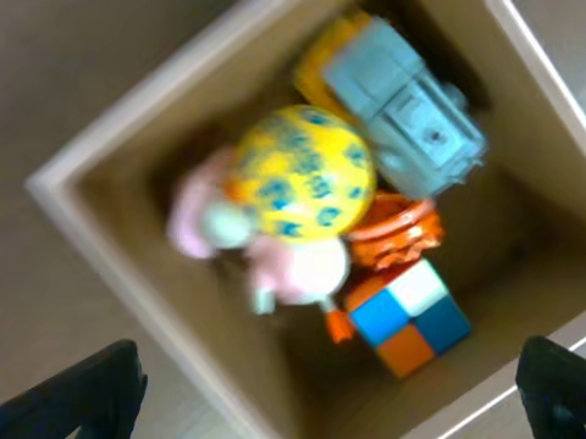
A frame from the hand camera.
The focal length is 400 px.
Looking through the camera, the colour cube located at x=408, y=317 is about 21.4cm away.
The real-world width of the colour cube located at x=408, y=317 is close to 5.1cm.
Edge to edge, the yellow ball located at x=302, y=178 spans 5.9cm.
